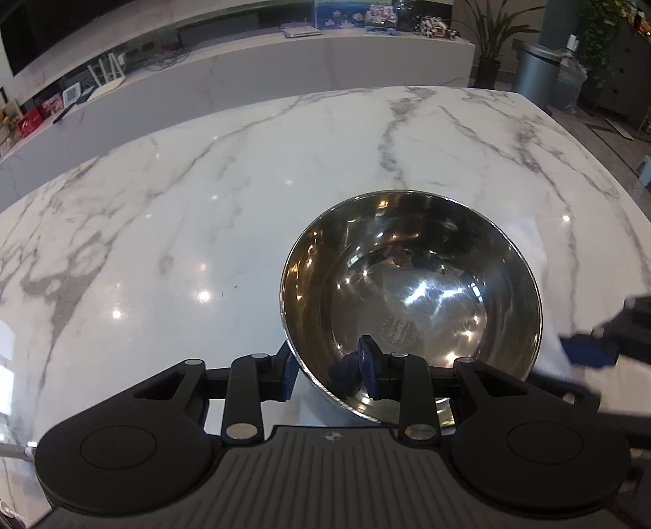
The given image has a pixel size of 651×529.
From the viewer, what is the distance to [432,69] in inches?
47.93

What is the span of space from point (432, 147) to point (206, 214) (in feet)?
0.860

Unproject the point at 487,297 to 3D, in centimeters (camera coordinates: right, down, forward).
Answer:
(8.8, 1.5, 15.6)

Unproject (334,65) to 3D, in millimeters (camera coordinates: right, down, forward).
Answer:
(11, -927, 1145)

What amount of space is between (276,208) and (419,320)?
0.168m

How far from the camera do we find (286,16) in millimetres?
1128

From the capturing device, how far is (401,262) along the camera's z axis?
0.174 meters

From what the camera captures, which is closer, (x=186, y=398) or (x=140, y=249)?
(x=186, y=398)

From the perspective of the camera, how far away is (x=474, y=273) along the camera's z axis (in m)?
0.163

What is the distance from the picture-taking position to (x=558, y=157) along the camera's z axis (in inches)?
13.25

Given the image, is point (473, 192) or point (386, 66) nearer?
point (473, 192)

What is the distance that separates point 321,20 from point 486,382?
162.7cm

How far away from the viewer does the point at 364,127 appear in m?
0.350

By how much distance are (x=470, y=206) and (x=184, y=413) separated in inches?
11.27

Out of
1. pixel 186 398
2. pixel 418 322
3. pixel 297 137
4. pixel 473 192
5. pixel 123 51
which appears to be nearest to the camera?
pixel 186 398

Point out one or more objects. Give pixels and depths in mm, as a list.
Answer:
- marble table [202, 195]: 285 mm
- bowl [411, 301]: 168 mm

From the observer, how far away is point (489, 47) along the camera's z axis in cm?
118.5

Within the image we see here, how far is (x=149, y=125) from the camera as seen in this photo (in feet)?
3.648
